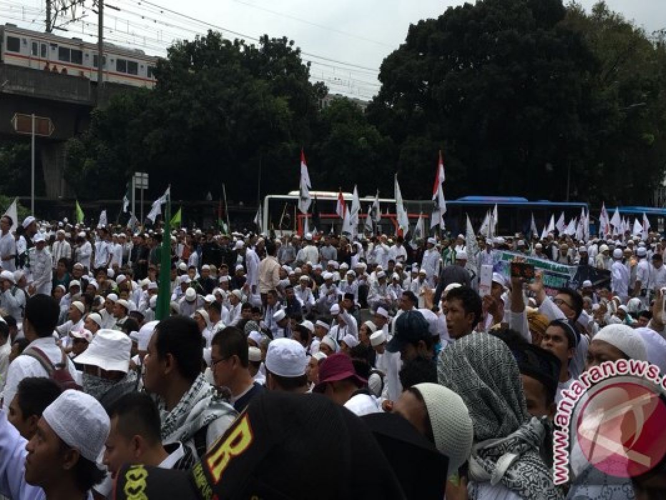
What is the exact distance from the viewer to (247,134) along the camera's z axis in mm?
37088

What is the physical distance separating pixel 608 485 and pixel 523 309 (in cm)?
277

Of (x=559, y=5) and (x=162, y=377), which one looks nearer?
(x=162, y=377)

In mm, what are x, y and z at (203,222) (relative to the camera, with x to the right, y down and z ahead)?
(-5665, -1218, 38909)

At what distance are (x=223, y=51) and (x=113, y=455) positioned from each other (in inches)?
1527

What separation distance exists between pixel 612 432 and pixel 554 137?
127 ft

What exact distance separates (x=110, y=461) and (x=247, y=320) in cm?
813

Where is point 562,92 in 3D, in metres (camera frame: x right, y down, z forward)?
(9.73, -6.68, 37.76)

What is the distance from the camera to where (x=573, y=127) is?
3780 cm

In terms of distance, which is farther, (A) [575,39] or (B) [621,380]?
(A) [575,39]

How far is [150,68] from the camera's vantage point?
154 ft

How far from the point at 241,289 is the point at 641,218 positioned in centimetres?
3259

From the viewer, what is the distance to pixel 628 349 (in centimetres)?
373

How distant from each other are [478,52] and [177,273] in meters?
25.8

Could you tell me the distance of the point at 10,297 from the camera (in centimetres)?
1226

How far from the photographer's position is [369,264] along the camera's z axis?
73.2ft

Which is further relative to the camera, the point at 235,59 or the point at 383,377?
the point at 235,59

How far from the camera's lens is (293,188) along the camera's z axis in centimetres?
3945

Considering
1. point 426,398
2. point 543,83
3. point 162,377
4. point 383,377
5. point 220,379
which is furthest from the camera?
point 543,83

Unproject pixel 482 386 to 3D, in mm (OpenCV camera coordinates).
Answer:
(491, 447, 2922)

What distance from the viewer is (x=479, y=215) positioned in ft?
121

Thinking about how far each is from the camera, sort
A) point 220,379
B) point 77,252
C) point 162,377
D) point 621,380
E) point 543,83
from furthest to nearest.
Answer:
1. point 543,83
2. point 77,252
3. point 220,379
4. point 162,377
5. point 621,380

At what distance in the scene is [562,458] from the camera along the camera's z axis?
185 cm
